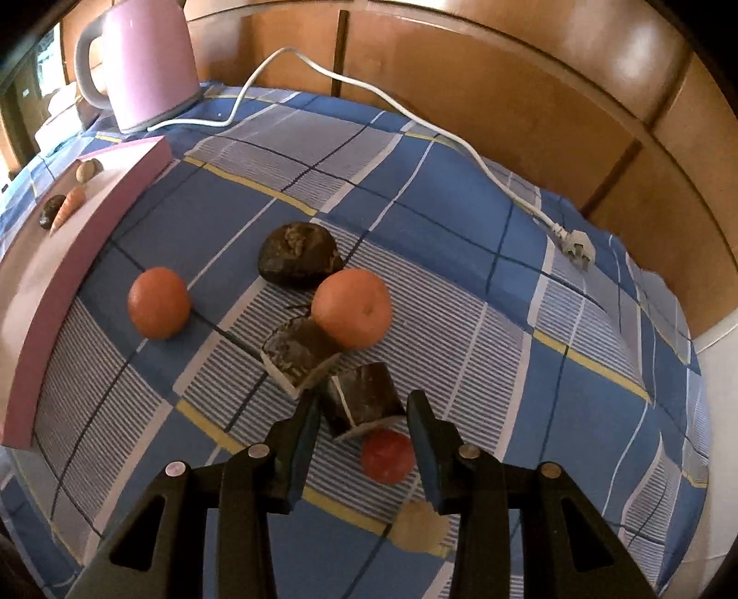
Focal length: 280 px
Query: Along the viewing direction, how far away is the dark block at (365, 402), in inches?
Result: 4.3 in.
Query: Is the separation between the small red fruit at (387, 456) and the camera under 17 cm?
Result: Yep.
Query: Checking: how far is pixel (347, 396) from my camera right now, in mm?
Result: 111 mm.
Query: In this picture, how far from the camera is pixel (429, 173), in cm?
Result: 22.7 cm.
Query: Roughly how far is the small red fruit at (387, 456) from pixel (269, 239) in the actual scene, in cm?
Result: 13.3 cm.
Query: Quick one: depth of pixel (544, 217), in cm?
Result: 22.3 cm.
